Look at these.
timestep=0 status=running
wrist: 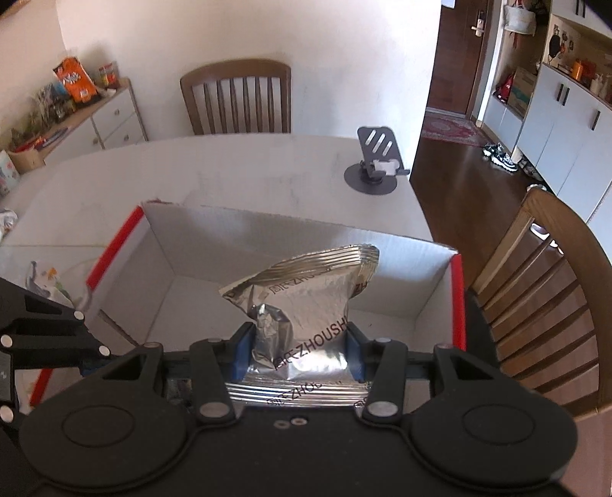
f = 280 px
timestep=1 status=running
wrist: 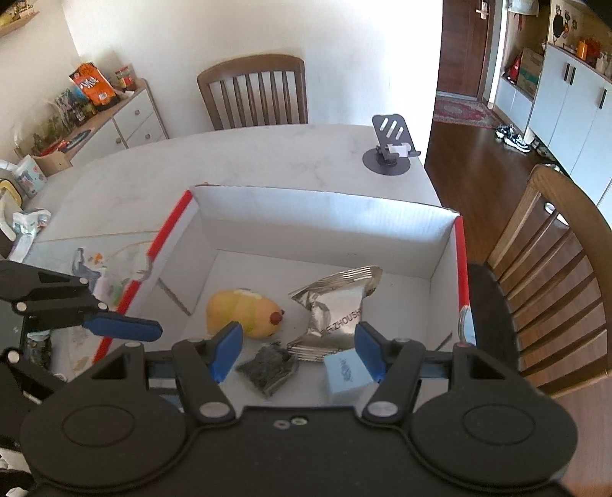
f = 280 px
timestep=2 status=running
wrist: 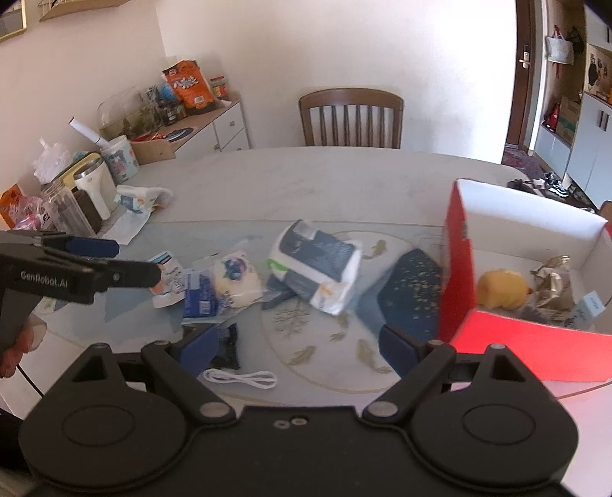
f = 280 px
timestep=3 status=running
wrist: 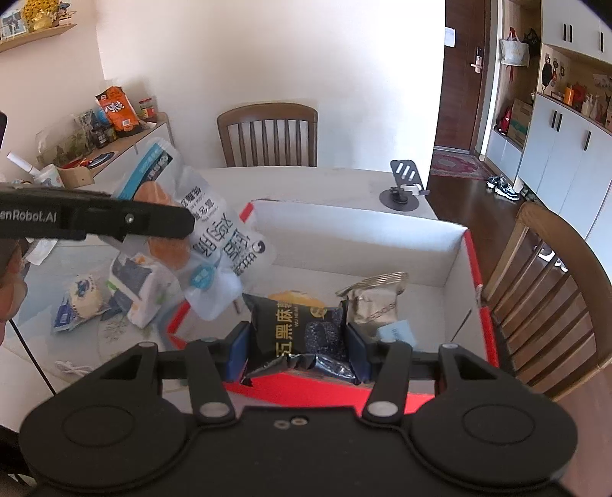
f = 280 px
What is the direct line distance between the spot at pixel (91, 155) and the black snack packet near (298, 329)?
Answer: 129.2cm
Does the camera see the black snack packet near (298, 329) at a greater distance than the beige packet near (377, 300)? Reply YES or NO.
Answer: NO
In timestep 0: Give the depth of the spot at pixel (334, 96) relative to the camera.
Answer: 102.0cm
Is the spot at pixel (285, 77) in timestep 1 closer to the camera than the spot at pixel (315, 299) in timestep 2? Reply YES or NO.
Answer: NO
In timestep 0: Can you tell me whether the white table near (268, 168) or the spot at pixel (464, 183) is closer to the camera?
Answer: the white table near (268, 168)
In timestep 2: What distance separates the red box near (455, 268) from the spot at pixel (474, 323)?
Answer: 9.3cm
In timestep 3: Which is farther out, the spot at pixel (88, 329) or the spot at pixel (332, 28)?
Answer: the spot at pixel (332, 28)
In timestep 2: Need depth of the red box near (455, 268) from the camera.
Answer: 27.0cm
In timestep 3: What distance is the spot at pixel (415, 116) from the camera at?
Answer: 110.3cm
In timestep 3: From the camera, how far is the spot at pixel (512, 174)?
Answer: 198.9cm
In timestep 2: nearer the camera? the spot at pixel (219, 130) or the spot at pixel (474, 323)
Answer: the spot at pixel (474, 323)
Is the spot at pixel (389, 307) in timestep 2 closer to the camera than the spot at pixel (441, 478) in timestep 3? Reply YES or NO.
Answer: NO
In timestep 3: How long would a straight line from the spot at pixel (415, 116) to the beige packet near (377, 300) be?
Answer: 114.8cm
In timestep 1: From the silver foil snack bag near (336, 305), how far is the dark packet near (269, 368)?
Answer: 8.4cm
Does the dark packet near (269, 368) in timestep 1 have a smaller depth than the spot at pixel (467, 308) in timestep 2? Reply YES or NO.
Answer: NO
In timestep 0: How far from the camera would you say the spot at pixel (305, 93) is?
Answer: 101.5cm
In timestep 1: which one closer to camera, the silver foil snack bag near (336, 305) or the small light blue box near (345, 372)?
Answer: the small light blue box
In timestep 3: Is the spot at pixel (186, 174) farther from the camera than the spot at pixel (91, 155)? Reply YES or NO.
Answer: NO
